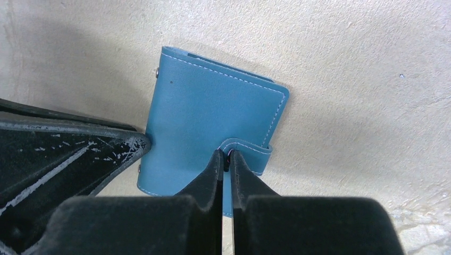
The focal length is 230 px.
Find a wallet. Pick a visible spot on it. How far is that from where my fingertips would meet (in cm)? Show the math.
Where the fingertips would meet: pixel (227, 155), depth ≈ 15.0 cm
Wallet: pixel (218, 104), depth ≈ 14.6 cm
Forward = object depth − fingertip depth = 14.6 − 15.0 = -0.4 cm
Right of the fingertips ≈ -0.6 cm
Down from the fingertips ≈ -3.2 cm
Straight-line distance = √(forward² + right² + down²) = √((-0.4)² + (-0.6)² + (-3.2)²) = 3.3 cm
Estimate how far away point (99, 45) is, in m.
0.149
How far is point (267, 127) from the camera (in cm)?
14.9
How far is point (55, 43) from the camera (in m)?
0.151
